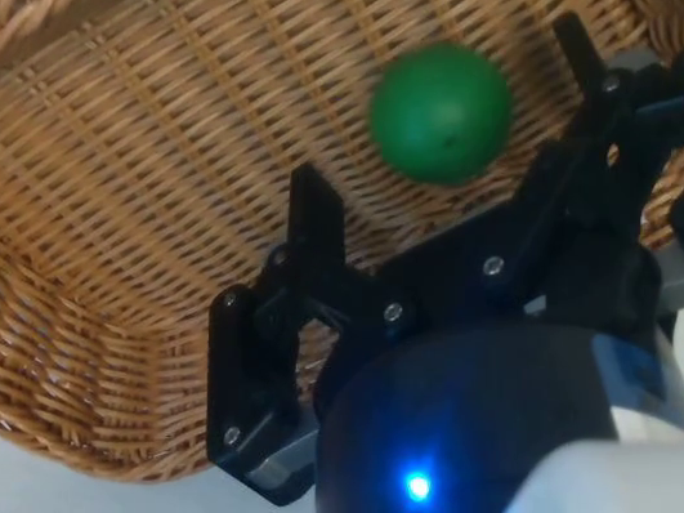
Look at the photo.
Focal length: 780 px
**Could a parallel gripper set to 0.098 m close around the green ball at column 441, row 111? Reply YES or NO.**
YES

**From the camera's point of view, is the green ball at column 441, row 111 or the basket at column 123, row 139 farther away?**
The basket, it's more distant.

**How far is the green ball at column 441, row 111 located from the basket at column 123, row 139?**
Somewhere around 11.3 cm.

